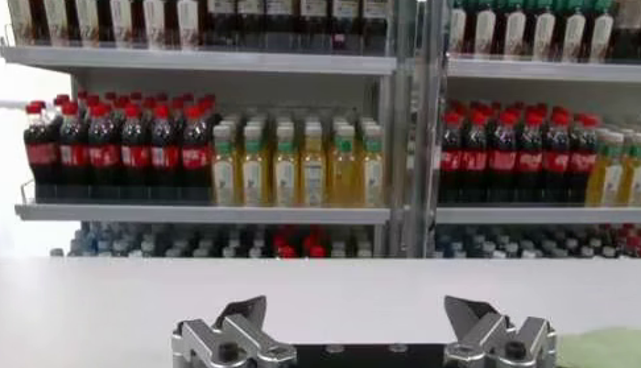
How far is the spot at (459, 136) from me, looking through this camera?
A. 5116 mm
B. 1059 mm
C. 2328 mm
B
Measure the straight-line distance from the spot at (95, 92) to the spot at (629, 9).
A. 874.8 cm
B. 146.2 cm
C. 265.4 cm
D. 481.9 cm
B
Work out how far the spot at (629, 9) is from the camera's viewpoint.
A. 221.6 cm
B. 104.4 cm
B
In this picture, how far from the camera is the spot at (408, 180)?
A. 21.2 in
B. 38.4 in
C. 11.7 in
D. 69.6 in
B
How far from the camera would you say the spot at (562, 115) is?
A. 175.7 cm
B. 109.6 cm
B
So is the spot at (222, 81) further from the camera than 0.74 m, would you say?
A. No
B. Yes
B
